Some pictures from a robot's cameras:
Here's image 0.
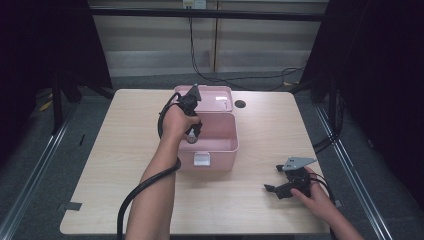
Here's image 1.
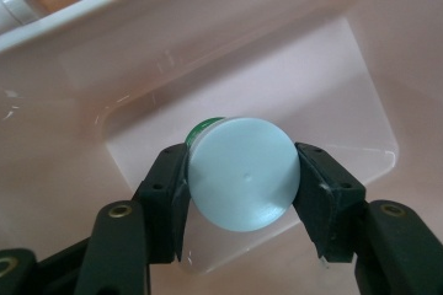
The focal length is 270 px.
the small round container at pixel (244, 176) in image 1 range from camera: 9.3 centimeters
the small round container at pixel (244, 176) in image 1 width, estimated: 3.9 centimeters
